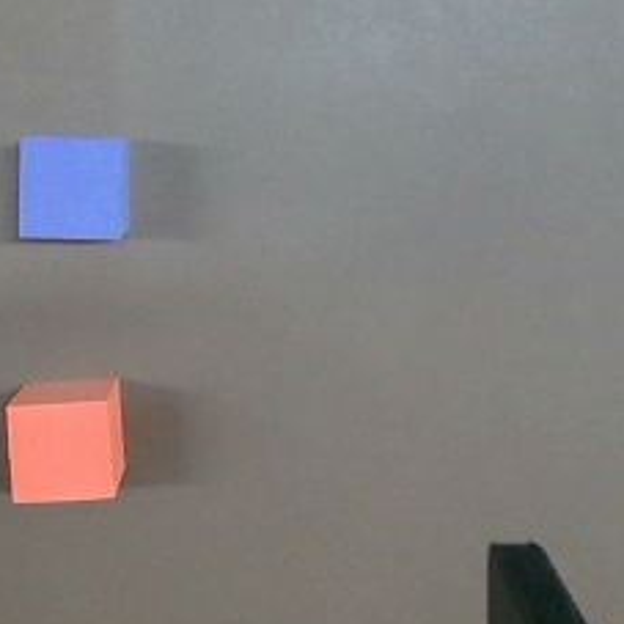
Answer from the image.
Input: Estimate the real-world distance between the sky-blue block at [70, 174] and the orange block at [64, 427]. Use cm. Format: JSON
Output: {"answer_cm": 15.4}
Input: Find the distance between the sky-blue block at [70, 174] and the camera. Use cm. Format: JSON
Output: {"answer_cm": 63.2}
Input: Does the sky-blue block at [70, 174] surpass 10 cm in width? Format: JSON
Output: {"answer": false}
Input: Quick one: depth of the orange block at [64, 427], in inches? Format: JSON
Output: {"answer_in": 25.4}
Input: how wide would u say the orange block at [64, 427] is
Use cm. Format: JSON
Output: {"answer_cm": 7.0}
